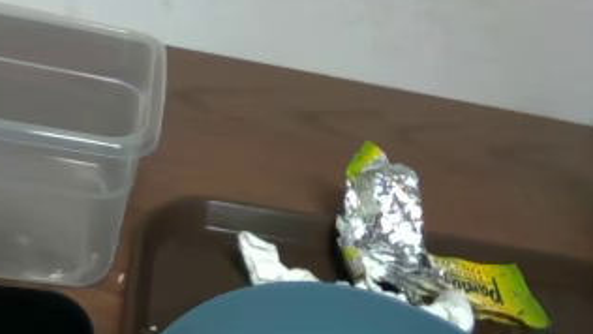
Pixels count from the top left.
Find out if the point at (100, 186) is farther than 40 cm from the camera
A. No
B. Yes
A
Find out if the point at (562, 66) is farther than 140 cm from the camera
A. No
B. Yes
A
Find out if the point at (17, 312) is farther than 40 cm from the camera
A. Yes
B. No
B
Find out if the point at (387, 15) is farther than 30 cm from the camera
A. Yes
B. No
A
